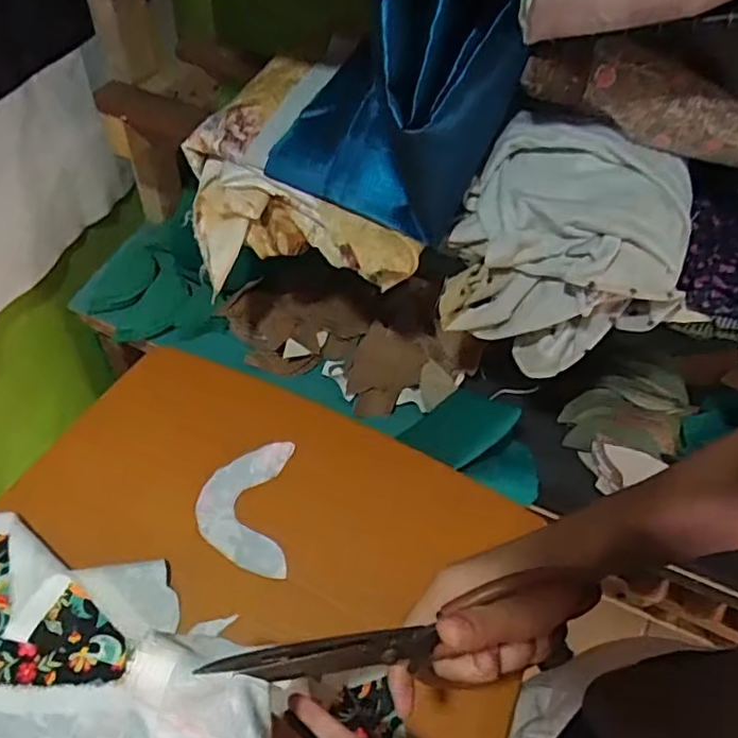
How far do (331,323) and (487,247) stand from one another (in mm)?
310

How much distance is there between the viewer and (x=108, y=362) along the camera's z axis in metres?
1.006

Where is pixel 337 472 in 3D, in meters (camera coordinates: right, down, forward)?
(-0.032, 0.100, 0.614)

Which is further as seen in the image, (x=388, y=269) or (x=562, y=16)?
(x=388, y=269)

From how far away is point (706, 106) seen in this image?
51.3 cm

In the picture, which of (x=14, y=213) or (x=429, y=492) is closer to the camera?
(x=429, y=492)

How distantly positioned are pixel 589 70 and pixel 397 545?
422 millimetres

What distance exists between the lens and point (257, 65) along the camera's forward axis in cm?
79.6

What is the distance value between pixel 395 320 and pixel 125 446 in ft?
1.229

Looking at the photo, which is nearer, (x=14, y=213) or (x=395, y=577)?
(x=395, y=577)

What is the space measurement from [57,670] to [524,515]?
0.425 m

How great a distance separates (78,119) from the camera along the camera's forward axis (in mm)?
795

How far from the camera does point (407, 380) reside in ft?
2.608

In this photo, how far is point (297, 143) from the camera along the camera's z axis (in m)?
0.587

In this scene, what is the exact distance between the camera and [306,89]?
2.092 feet

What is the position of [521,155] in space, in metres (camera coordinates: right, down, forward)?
(0.127, -0.179, 0.552)

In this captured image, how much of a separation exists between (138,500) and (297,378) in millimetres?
241

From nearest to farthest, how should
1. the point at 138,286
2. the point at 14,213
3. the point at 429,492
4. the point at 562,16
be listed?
the point at 562,16 < the point at 429,492 < the point at 14,213 < the point at 138,286

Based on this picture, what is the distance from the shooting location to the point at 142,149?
827 mm

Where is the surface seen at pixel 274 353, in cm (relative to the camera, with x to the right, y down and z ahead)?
(-12.2, -2.0, 80.8)

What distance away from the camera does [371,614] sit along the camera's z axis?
538mm

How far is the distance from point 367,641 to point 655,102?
457 millimetres

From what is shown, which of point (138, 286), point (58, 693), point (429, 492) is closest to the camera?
point (58, 693)
